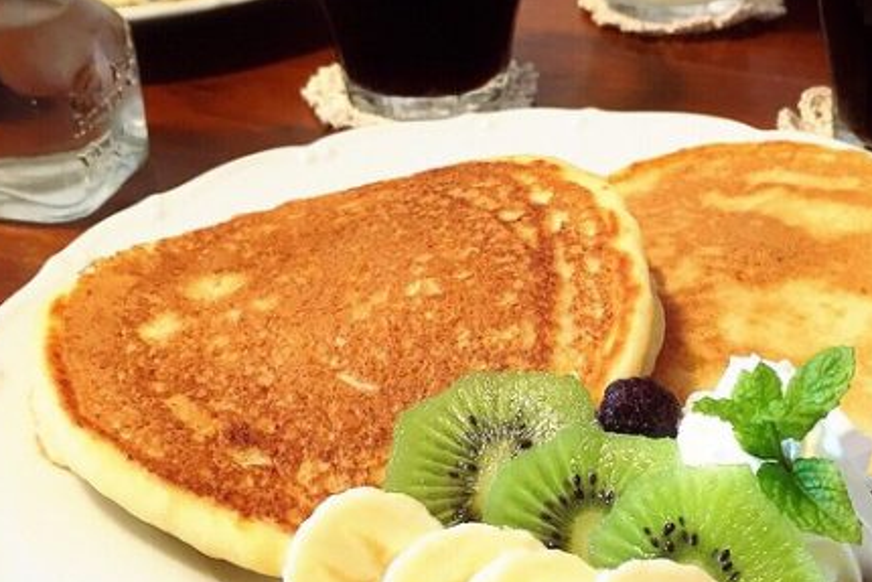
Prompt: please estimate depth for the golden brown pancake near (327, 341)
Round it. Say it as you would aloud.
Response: Forty-five centimetres.

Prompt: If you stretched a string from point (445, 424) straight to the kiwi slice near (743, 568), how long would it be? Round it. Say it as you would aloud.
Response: Seven centimetres.

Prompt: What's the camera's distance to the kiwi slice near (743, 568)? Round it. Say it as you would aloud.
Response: Thirty-eight centimetres.

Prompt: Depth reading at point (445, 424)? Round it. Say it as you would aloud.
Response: Forty-two centimetres.

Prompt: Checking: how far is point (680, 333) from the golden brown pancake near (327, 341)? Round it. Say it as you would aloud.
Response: Eight centimetres.

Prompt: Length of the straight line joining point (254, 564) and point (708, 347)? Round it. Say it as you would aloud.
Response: Eleven centimetres.

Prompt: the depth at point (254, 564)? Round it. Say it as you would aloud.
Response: Forty-one centimetres.

